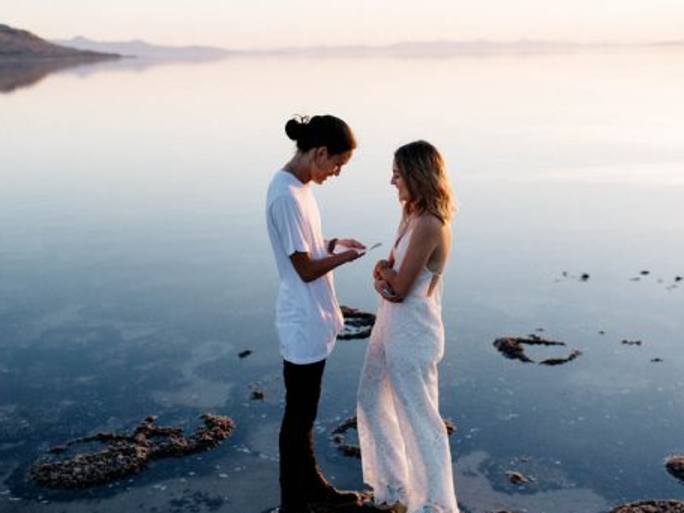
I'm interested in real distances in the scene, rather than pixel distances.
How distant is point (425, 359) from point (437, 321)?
255 mm

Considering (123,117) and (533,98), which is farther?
(533,98)

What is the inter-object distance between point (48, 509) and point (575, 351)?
5715mm

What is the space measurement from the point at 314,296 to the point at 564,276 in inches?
302

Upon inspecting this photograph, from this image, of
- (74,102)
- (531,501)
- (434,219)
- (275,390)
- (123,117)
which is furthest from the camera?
(74,102)

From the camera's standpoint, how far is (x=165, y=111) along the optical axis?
37.0 m

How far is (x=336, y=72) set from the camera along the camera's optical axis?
245 ft

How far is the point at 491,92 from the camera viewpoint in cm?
4825

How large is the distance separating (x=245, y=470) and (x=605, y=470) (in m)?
2.94

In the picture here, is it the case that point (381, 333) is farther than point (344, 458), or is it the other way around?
point (344, 458)

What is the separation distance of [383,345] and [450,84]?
51.9 meters

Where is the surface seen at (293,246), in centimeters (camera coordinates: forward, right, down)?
(456, -29, -6)

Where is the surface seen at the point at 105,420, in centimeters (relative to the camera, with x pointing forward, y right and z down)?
(710, -219, 152)

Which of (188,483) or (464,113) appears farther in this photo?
(464,113)

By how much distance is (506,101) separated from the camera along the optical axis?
42.5 metres

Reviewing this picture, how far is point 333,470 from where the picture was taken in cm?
630

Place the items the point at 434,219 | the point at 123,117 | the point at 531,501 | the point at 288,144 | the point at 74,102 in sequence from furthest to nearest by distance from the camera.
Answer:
the point at 74,102 → the point at 123,117 → the point at 288,144 → the point at 531,501 → the point at 434,219

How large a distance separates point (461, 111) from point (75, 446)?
31124 millimetres

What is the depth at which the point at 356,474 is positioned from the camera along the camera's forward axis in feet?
20.5

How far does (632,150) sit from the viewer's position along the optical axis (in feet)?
81.9

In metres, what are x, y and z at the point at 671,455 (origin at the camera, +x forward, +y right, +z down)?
(6.51, 2.77, 1.67)

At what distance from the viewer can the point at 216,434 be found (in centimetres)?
681

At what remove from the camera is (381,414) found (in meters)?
5.31
